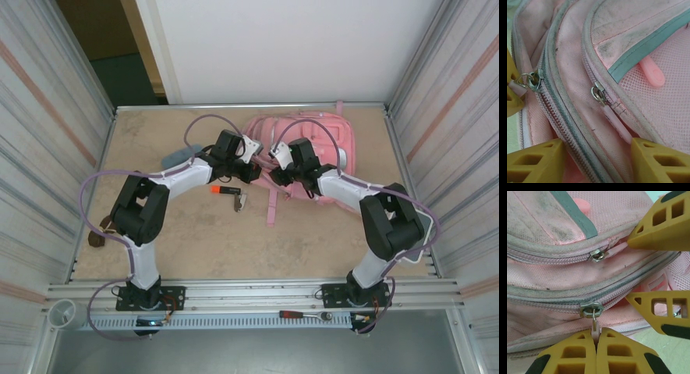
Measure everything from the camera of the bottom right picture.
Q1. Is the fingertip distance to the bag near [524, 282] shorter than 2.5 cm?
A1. No.

